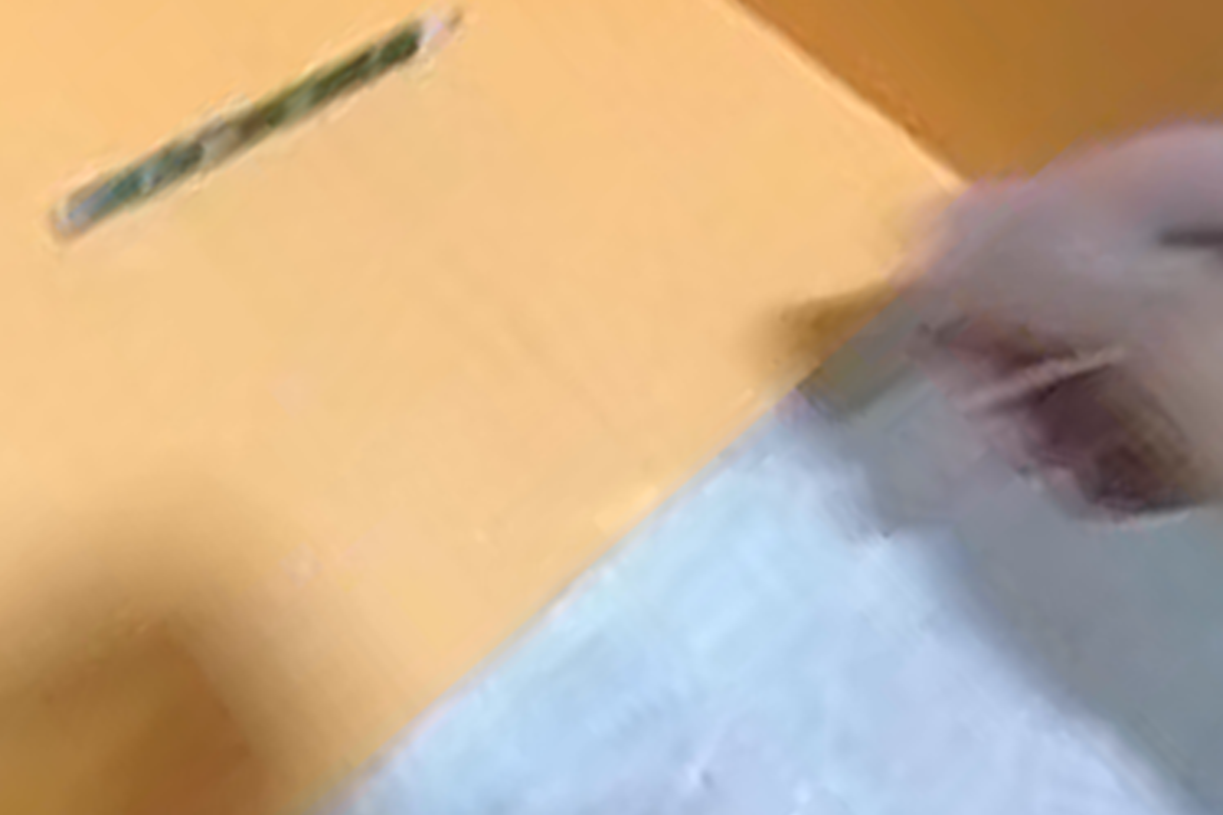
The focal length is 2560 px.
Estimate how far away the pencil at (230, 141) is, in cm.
60.1
